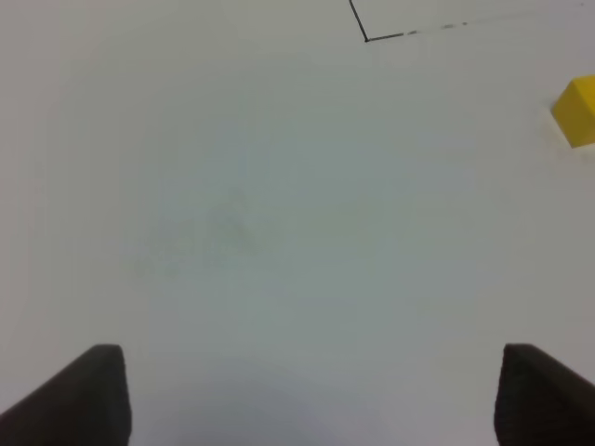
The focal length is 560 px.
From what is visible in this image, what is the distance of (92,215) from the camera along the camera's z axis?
398 millimetres

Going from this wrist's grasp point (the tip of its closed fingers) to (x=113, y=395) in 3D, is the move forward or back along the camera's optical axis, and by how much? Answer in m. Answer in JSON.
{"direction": "back", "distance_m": 0.028}

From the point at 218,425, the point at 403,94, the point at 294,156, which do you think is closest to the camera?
the point at 218,425

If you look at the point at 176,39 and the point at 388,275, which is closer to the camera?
the point at 388,275

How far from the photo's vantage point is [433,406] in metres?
0.35

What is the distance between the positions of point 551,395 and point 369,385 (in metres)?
0.26

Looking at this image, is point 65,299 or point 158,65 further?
point 158,65

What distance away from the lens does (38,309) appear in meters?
0.36

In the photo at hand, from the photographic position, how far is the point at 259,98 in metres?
0.45

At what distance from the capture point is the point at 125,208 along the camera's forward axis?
0.40 metres

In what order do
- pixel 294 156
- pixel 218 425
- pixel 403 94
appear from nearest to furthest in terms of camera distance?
pixel 218 425
pixel 294 156
pixel 403 94

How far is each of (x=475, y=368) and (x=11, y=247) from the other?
31.6 cm

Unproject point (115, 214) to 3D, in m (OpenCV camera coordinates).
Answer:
(-0.131, -0.009, 0.399)

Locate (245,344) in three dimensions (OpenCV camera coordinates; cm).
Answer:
(-3.6, 7.5, 36.0)

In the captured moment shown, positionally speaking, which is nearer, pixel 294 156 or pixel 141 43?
pixel 294 156

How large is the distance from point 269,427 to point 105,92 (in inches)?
11.20

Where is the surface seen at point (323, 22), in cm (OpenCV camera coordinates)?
(1.8, -17.7, 49.1)

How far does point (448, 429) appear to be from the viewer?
0.34m

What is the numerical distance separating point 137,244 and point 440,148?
0.777 feet

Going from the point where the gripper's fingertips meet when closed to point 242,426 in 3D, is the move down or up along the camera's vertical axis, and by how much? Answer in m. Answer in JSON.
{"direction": "down", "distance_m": 0.089}

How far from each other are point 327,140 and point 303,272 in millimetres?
112

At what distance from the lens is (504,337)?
0.37 meters

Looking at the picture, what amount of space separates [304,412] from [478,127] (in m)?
0.26

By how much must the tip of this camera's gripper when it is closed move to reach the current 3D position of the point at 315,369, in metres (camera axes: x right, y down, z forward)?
(0.005, 0.059, 0.231)

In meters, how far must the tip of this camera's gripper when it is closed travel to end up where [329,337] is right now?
0.24

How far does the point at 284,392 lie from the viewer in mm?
347

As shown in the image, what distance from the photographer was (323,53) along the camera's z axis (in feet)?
1.56
